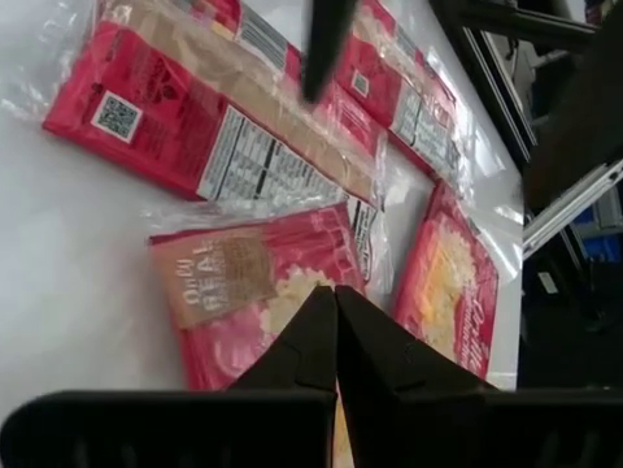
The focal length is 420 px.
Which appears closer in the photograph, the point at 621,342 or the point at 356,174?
the point at 356,174

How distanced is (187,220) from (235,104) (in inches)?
2.00

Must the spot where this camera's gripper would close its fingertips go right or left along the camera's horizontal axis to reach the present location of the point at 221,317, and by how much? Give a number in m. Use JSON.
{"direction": "left", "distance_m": 0.035}

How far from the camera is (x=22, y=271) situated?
0.108 meters

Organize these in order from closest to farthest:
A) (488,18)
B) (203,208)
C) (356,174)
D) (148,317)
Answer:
(148,317)
(203,208)
(356,174)
(488,18)

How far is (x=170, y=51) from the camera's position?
14.8cm

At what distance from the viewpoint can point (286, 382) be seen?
60 mm

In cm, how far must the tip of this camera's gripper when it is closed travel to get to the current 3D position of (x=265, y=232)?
6.1

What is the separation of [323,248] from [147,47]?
103mm

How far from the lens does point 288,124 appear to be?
18.5cm

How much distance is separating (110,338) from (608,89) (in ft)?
0.453

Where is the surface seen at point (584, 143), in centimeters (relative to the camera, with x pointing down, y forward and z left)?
(-1.9, 9.1, -5.8)

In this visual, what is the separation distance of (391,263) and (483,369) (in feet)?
0.324

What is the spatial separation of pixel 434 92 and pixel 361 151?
127 millimetres

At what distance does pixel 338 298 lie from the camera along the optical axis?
98 millimetres

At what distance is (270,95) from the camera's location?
180mm

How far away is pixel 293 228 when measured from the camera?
0.175m

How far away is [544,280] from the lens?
23.67 inches

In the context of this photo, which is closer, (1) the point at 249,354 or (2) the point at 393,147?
(1) the point at 249,354

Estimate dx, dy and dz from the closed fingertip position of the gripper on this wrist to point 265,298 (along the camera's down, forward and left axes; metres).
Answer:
(0.003, 0.042, 0.022)

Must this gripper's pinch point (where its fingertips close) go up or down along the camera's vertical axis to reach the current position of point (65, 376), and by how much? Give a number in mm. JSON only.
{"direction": "down", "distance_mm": 18}

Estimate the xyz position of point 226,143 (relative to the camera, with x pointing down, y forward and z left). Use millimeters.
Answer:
(-34, 160, 33)

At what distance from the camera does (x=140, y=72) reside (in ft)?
0.456

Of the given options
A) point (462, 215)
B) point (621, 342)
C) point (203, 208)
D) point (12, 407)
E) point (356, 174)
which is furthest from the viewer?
point (621, 342)

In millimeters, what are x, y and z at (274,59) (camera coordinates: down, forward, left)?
(-78, 188, 17)

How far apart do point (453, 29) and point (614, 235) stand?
2554mm

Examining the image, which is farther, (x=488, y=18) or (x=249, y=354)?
(x=488, y=18)
